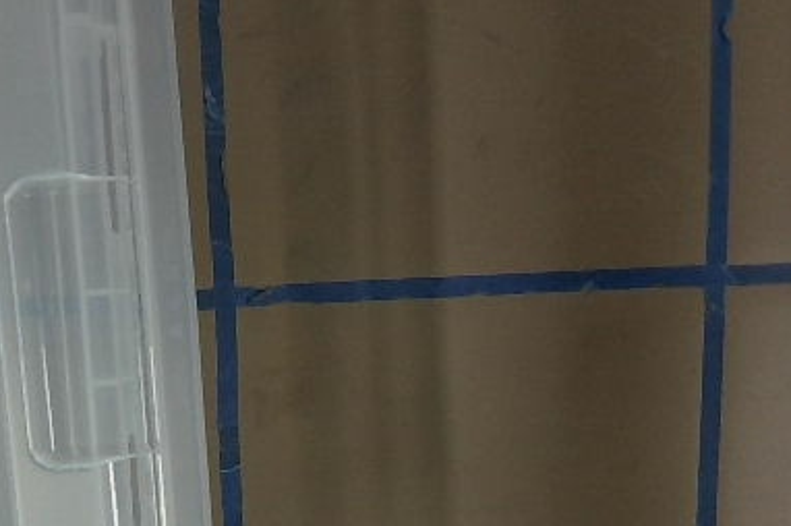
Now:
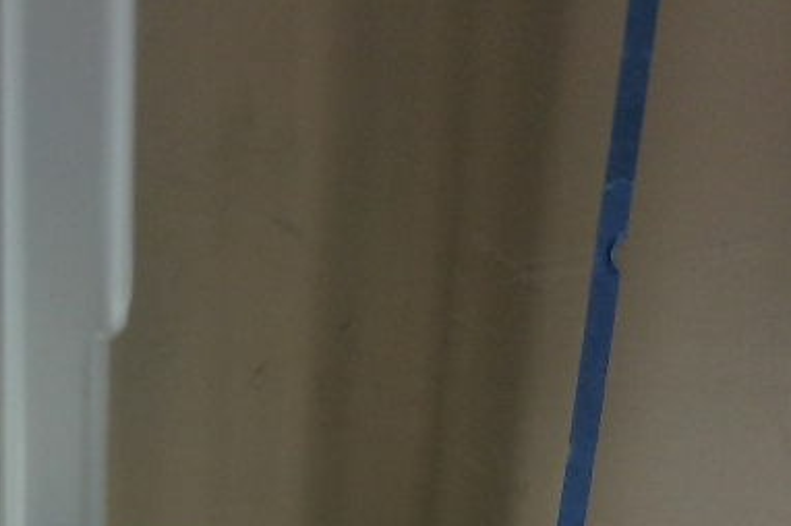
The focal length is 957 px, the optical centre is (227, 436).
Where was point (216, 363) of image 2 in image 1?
[449, 141]
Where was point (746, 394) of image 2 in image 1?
out of view
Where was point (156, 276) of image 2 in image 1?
[402, 83]
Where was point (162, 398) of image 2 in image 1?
[413, 172]
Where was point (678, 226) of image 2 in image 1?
[768, 3]
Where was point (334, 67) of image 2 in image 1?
out of view
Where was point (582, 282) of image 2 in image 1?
[705, 52]
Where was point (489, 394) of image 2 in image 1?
[647, 142]
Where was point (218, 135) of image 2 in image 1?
out of view
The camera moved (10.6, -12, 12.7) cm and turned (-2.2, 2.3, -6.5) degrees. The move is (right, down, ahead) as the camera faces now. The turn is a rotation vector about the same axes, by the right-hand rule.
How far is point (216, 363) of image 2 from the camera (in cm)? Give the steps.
Match in image 1: (449, 141)
Lens distortion: small
With the camera's turn undone = (449, 141) rotated by (2.2, -2.3, 6.5) degrees = (445, 128)
Disparity in y = 128 - 363 = -235 px
Pixels from centre = 128 - 436 = -308 px
Depth = (focal length · move down - pixels from centre · move ahead) / disparity = (957 · (-12) - (-308) · 12.7) / (-235) = (-11484 - (-3911.6)) / (-235) = -7572.4 / (-235) = 32.2 cm
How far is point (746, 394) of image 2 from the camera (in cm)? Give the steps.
Match in image 1: out of view, so can't triangulate
Depth ≈ 32.8 cm
